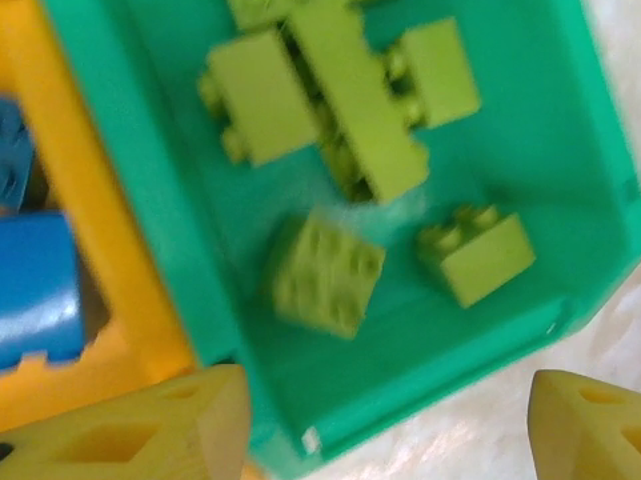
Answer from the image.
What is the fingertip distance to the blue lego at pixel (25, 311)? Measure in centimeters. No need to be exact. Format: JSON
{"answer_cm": 11}
